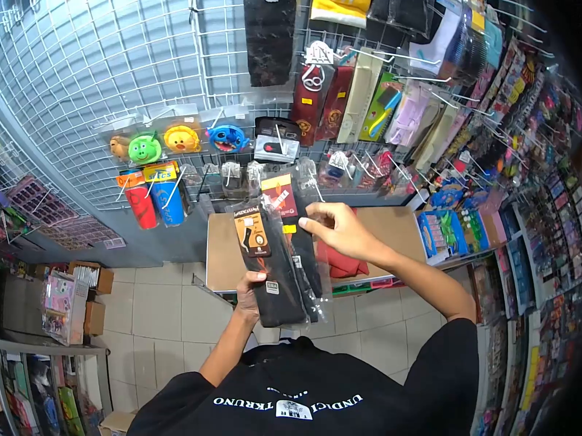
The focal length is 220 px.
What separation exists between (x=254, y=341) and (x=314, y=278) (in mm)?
1126

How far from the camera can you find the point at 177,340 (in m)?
1.167

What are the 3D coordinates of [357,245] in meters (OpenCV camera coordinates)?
(0.092, 0.037, 0.297)

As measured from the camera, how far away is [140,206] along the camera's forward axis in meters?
0.585

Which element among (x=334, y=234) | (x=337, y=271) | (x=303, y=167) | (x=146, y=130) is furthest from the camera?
(x=337, y=271)

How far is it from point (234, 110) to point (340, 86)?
233 mm

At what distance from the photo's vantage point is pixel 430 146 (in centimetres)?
54.8

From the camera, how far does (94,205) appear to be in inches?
25.78

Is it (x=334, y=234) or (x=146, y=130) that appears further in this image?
(x=146, y=130)

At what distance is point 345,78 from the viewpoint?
0.378m

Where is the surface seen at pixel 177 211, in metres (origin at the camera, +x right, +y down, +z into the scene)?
(-0.354, -0.022, 0.639)

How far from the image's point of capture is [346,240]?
299mm

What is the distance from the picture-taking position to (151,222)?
616 millimetres

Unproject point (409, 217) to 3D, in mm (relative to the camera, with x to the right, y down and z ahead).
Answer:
(557, -6, 948)

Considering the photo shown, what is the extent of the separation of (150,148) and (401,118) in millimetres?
629

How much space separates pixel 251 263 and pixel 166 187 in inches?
15.82

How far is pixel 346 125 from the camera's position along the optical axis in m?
0.493

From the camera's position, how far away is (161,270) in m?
1.361

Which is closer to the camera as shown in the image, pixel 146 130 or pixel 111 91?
pixel 111 91

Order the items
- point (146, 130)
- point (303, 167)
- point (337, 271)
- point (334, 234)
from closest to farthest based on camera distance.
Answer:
point (334, 234)
point (146, 130)
point (303, 167)
point (337, 271)

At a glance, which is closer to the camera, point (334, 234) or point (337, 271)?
point (334, 234)

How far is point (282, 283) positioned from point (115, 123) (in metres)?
0.529

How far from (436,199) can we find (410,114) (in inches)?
21.08
